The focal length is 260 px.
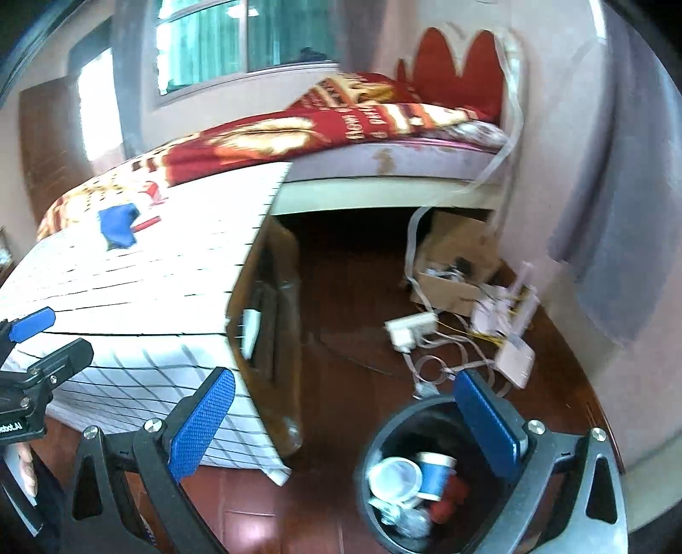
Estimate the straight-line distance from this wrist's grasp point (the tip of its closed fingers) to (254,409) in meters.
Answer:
0.157

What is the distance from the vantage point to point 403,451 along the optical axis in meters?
0.385

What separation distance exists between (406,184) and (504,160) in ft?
1.195

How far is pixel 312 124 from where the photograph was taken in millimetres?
571

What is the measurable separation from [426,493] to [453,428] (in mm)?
119

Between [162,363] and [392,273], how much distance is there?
81.9 cm

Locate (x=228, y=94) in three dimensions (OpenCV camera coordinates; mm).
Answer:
(-897, -1549, 1436)

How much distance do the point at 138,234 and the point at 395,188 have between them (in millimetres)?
655

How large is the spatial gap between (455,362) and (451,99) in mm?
1050

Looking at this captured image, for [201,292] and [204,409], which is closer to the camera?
[204,409]

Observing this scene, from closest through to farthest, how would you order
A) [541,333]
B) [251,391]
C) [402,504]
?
[251,391], [402,504], [541,333]

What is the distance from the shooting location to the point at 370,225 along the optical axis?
3.949 ft

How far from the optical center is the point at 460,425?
0.345 m

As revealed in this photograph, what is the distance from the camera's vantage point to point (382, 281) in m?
0.895

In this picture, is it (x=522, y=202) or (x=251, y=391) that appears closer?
(x=251, y=391)

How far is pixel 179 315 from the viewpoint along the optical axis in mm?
176

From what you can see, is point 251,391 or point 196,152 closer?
point 251,391

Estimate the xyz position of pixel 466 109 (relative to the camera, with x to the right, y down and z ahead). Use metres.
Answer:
(0.370, -0.561, 0.579)

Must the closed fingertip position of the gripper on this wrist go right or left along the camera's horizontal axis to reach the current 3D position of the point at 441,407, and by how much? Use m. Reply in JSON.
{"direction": "right", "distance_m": 0.136}

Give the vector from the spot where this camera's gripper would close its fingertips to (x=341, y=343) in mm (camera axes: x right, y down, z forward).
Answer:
(-9, 97, 570)

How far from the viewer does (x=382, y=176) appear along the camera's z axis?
67.7 cm

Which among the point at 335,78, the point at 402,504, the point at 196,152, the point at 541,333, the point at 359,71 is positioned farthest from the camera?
the point at 359,71

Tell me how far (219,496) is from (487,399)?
1.912ft

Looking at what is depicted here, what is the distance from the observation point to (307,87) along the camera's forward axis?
1.507 m

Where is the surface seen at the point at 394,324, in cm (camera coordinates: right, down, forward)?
(13.2, 7.9, 67.6)

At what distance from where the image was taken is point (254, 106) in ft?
5.037

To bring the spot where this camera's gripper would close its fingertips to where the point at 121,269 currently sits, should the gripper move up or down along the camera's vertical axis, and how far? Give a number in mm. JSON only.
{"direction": "up", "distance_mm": 68}
